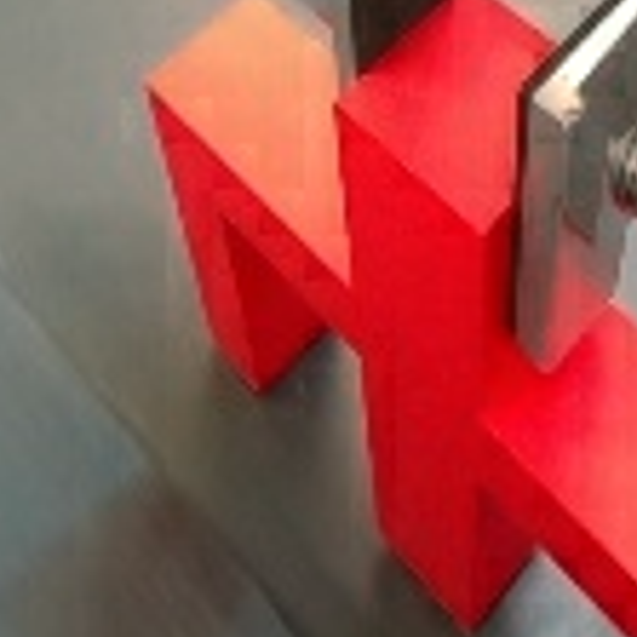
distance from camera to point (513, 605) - 20.6 centimetres
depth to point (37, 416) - 22.5 centimetres
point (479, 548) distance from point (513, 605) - 2.8 centimetres
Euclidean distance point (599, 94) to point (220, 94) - 10.5 centimetres
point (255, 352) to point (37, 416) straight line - 5.3 centimetres
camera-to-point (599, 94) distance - 11.4 centimetres
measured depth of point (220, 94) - 20.1 centimetres
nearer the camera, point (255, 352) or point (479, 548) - point (479, 548)
